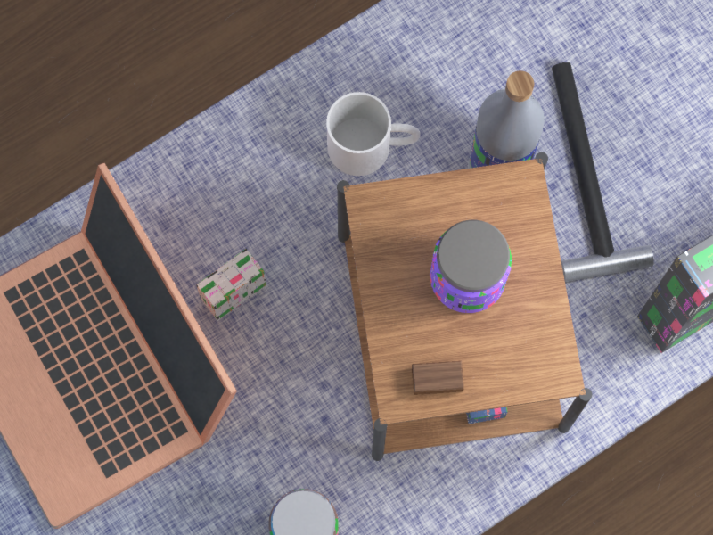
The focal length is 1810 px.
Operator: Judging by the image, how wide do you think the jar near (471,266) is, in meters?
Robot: 0.08
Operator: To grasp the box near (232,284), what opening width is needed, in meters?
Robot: 0.08
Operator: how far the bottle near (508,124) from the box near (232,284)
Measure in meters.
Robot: 0.38
